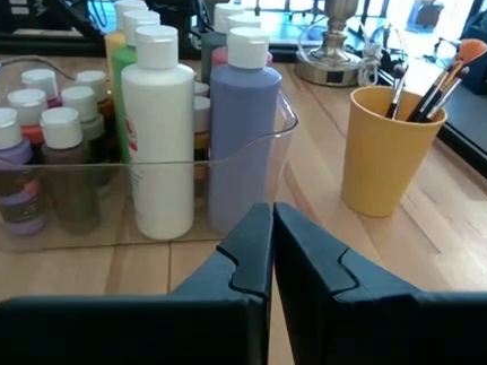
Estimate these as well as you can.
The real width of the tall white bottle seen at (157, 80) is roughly four centimetres.
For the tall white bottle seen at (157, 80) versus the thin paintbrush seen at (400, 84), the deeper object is the thin paintbrush.
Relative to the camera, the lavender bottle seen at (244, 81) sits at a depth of twenty-four centimetres.
